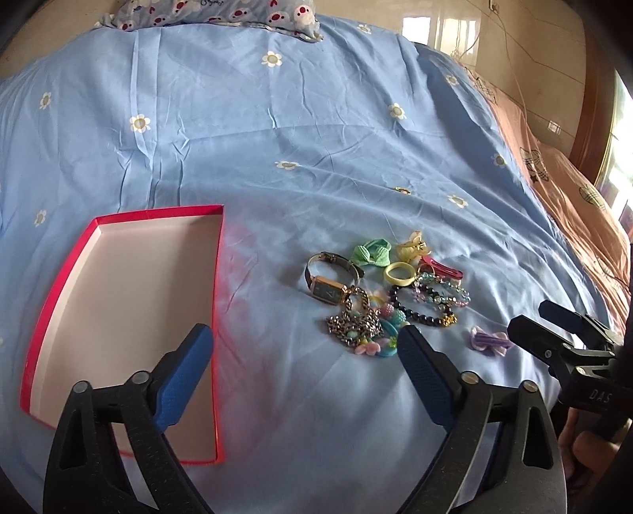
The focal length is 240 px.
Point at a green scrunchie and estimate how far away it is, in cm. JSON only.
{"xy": [374, 252], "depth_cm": 26.4}
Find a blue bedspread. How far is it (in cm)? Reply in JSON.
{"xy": [117, 122], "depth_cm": 32.1}
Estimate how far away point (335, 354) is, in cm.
18.9
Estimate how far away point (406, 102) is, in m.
0.50
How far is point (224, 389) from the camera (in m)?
0.16
